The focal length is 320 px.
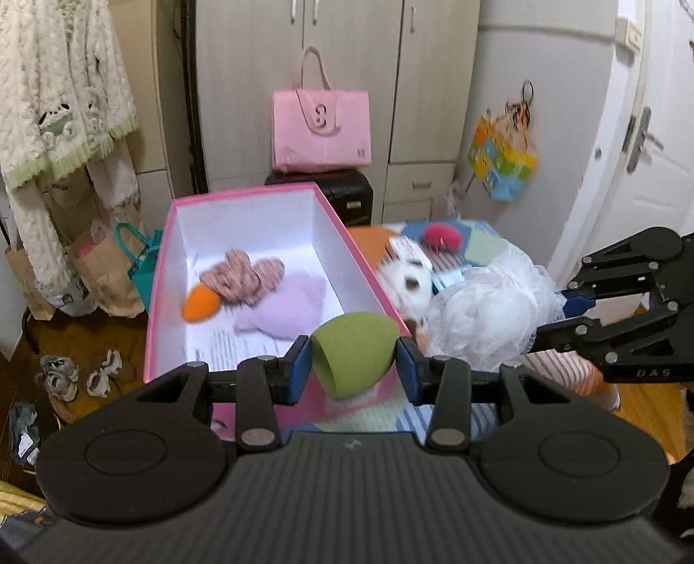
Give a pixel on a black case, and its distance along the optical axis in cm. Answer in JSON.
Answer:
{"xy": [347, 191], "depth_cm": 101.6}

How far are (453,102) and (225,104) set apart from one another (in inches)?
34.55

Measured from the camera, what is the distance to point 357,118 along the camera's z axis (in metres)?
0.98

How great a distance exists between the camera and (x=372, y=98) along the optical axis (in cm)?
106.2

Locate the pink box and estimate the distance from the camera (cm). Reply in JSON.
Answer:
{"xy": [277, 191], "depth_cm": 43.0}

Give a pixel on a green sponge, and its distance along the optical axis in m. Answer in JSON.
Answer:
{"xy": [354, 354], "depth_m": 0.145}

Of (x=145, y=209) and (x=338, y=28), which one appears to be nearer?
(x=338, y=28)

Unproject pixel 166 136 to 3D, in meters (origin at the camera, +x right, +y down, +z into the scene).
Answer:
(-0.693, -0.492, 1.002)

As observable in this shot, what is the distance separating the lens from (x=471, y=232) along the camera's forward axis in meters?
0.59

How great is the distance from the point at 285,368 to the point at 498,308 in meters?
0.11

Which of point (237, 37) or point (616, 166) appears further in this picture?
point (237, 37)

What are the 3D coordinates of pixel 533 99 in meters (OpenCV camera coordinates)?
(0.607, -0.559, 0.847)

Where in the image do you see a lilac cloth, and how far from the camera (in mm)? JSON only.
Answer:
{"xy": [286, 310], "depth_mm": 350}

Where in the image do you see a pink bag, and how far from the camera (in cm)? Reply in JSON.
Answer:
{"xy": [321, 126], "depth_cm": 96.0}

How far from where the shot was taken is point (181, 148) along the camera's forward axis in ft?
3.73

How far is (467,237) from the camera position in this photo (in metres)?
0.58

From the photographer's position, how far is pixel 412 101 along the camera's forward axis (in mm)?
1110

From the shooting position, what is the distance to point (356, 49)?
3.044ft

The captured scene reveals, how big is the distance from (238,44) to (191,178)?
0.65 metres

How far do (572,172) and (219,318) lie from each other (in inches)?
37.92

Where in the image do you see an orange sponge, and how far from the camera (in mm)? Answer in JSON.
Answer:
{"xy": [200, 304], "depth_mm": 353}

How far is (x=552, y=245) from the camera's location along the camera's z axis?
0.89m

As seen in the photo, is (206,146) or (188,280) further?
(206,146)
